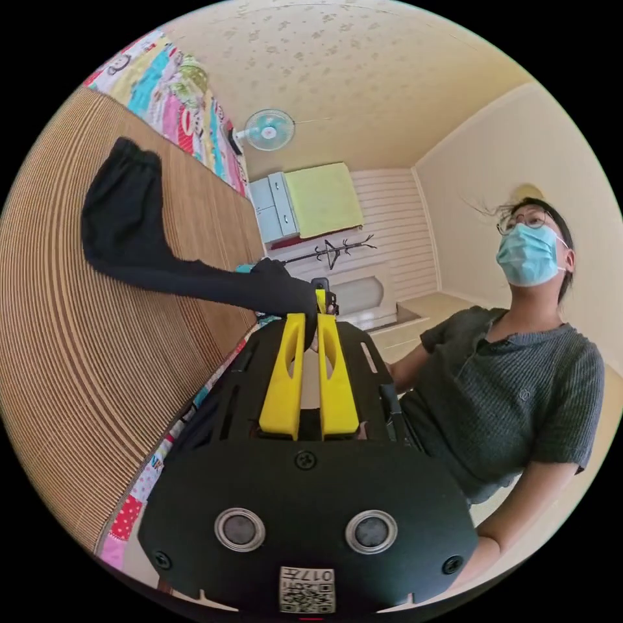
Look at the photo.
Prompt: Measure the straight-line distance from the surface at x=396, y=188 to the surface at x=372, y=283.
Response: 5.6 feet

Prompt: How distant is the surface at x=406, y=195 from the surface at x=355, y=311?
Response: 7.4 feet

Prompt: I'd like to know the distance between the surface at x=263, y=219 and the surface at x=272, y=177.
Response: 2.0 feet

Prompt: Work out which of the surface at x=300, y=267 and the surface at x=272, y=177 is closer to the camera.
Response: the surface at x=272, y=177

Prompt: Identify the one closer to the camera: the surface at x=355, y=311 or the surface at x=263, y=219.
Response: the surface at x=263, y=219

